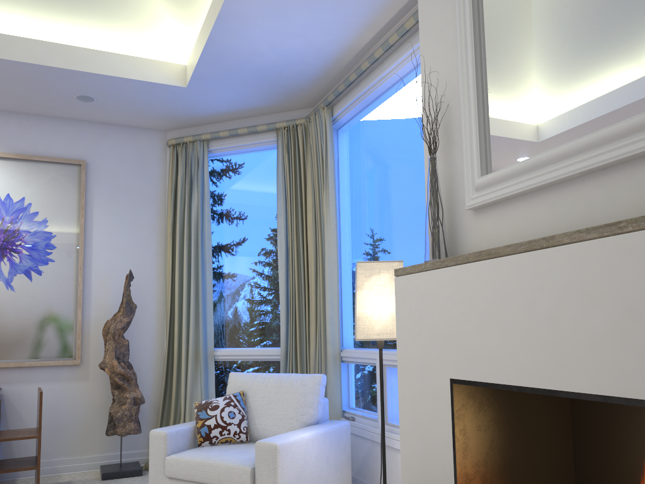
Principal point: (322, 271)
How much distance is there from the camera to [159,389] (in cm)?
411

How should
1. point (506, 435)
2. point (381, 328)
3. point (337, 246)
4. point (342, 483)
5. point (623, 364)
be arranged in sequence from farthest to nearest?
point (337, 246), point (342, 483), point (381, 328), point (506, 435), point (623, 364)

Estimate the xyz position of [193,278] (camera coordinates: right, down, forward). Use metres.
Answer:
(-0.93, 0.05, 4.03)

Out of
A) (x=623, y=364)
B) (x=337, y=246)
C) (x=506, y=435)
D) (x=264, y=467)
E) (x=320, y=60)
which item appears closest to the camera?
(x=623, y=364)

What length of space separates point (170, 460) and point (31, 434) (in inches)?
44.7

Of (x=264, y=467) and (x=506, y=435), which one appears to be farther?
(x=264, y=467)

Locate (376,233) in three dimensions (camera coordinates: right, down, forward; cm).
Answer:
(31, -22, 321)

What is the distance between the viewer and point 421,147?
9.19 feet

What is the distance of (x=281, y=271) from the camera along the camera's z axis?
3.83 metres

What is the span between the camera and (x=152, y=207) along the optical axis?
13.9ft

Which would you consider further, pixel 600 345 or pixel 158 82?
pixel 158 82

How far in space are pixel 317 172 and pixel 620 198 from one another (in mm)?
2592

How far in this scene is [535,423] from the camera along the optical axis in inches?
67.9

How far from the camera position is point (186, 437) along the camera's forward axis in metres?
2.85

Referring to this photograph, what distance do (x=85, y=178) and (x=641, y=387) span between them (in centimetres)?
390

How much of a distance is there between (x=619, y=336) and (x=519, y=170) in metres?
0.54

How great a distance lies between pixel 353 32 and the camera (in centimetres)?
296

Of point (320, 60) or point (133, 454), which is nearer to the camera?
point (320, 60)

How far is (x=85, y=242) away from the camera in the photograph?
4.01 meters

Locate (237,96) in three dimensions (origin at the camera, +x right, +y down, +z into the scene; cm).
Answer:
(-57, -117, 373)

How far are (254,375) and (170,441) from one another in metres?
0.57

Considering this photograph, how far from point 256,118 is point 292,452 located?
253 cm

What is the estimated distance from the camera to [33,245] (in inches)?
152
